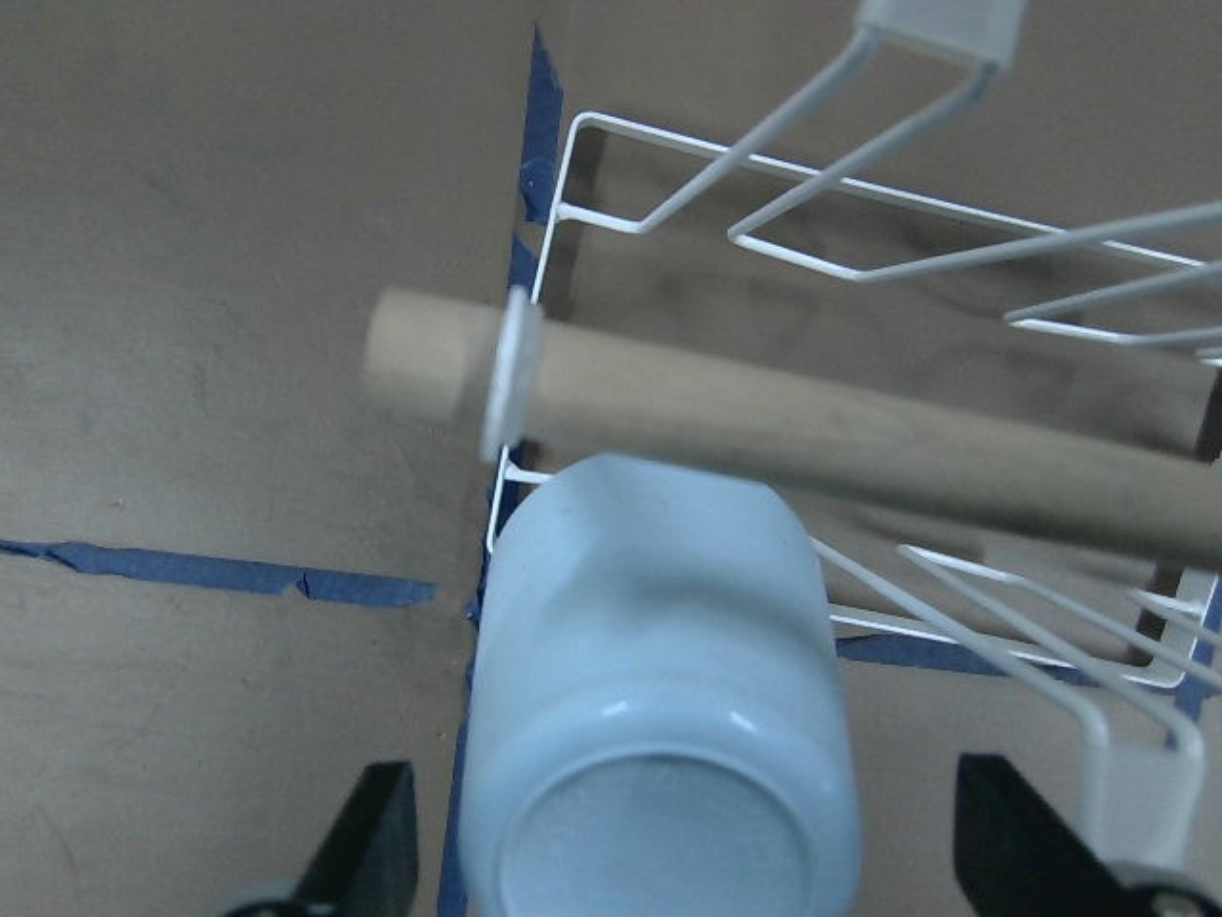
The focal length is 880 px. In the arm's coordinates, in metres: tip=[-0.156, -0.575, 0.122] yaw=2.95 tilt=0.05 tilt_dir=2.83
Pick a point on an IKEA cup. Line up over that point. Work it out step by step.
IKEA cup: pixel (659, 767)
Going straight down, the gripper lands at: (682, 785)
Offset right in the picture ≈ -0.008 m
Offset up in the picture ≈ 0.023 m
Picture right, in the arm's axes = (cos(yaw), sin(yaw)) = (cos(2.95), sin(2.95)) = (-0.982, 0.190)
Picture up, in the arm's axes = (-sin(yaw), cos(yaw)) = (-0.190, -0.982)
Move = offset right × picture right + offset up × picture up = -0.008 × (-0.982, 0.190) + 0.023 × (-0.190, -0.982) = (0.003, -0.024) m
Goal = tip + move = (-0.156, -0.575) + (0.003, -0.024) = (-0.153, -0.599) m
Length of the move = √(0.003² + (-0.024)²) = 0.024 m
Lined up before the move (within 0.02 m)? 0.024 ≥ 0.02, so no
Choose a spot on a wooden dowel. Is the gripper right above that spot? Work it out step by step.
Wooden dowel: pixel (764, 409)
Going straight down, the gripper lands at: (682, 785)
Offset right in the picture ≈ 0.003 m
Offset up in the picture ≈ 0.071 m
Picture right, in the arm's axes = (cos(yaw), sin(yaw)) = (cos(2.95), sin(2.95)) = (-0.982, 0.190)
Picture up, in the arm's axes = (-sin(yaw), cos(yaw)) = (-0.190, -0.982)
Move = offset right × picture right + offset up × picture up = 0.003 × (-0.982, 0.190) + 0.071 × (-0.190, -0.982) = (-0.016, -0.069) m
Goal = tip + move = (-0.156, -0.575) + (-0.016, -0.069) = (-0.172, -0.644) m
Length of the move = √((-0.016)² + (-0.069)²) = 0.071 m
Lined up (within 0.02 m)? 0.071 ≥ 0.02, so no
